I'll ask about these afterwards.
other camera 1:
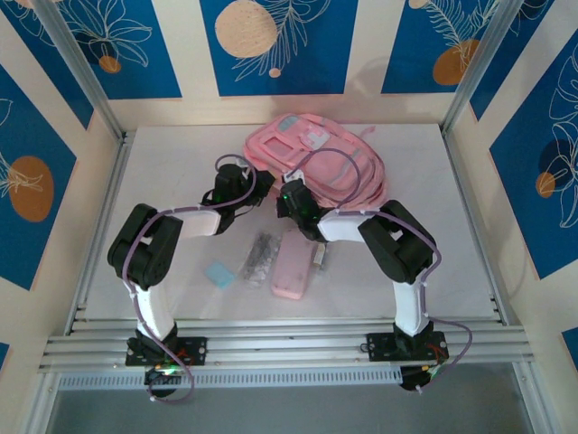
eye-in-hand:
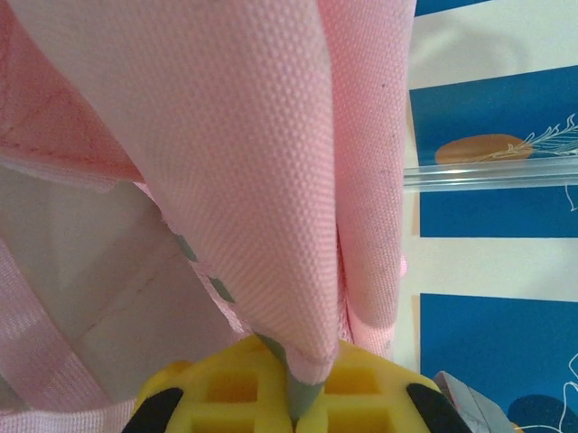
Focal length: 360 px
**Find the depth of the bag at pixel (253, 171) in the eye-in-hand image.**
50 mm

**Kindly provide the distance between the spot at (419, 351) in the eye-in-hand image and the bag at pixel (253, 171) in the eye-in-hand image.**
696 mm

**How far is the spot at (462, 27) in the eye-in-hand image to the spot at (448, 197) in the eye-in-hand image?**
389 mm

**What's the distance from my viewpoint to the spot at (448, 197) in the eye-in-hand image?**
711 mm

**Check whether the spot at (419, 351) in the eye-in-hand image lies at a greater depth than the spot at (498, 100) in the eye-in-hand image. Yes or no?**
yes

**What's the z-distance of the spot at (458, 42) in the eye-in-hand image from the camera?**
406 mm

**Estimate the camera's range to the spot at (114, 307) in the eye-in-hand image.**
180 mm

